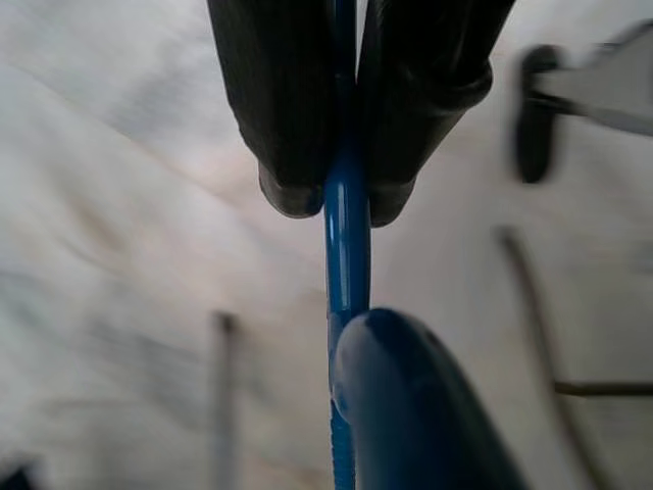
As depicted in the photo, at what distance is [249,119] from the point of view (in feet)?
0.220

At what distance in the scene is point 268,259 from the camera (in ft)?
2.021

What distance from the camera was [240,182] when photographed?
602 millimetres

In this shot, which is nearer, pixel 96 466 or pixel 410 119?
pixel 410 119

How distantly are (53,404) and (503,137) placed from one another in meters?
0.929

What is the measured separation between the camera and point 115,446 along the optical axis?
0.784 m

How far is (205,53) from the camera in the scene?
574 millimetres

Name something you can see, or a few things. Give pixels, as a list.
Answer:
- blue hanger (347, 277)

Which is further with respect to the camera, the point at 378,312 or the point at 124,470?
the point at 124,470

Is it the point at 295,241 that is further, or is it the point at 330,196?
the point at 295,241

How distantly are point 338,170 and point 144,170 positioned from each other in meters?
0.611

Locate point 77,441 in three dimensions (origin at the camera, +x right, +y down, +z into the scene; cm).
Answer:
(-49.6, 37.6, 79.1)

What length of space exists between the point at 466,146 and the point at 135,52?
491 millimetres

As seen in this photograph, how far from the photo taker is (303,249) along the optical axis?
0.611 metres

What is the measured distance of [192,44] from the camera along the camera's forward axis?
0.573 meters

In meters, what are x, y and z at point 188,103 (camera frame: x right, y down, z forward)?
(-0.204, -0.212, 0.587)

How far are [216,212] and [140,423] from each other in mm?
457

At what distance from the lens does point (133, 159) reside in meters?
0.606
